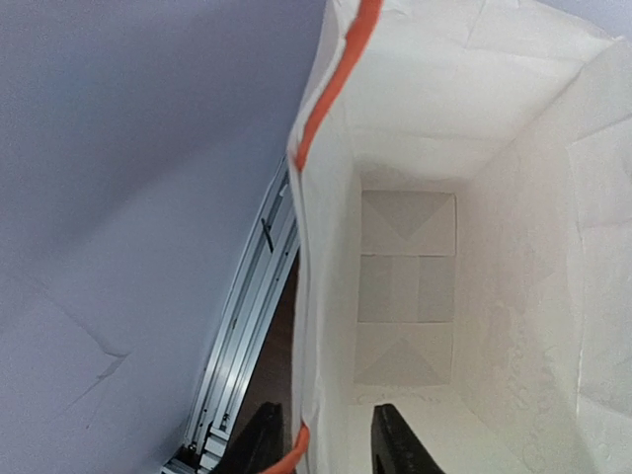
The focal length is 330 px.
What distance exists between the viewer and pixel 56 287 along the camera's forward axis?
0.134 meters

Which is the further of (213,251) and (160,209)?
(213,251)

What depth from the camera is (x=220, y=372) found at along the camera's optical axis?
0.352m

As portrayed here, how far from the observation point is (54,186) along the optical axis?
11.6 centimetres

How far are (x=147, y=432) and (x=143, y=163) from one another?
26.7 centimetres

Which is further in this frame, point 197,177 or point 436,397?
point 436,397

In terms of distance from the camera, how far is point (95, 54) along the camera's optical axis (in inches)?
4.16

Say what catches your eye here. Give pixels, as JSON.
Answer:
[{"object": "orange handle", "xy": [331, 89]}]

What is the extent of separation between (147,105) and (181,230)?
0.108 m

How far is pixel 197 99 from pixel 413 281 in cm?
23.3

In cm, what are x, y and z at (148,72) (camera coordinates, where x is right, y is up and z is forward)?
(-9.4, 9.2, 14.3)

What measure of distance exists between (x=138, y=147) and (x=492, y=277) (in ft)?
0.814

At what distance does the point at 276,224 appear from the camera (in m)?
0.364

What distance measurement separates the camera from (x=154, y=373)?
25.9 cm

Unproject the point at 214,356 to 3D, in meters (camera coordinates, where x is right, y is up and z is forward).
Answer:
(-0.127, -0.127, 0.355)

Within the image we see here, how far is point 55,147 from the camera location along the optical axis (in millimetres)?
108

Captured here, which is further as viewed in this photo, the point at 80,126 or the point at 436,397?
the point at 436,397

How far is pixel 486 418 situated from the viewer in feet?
0.664
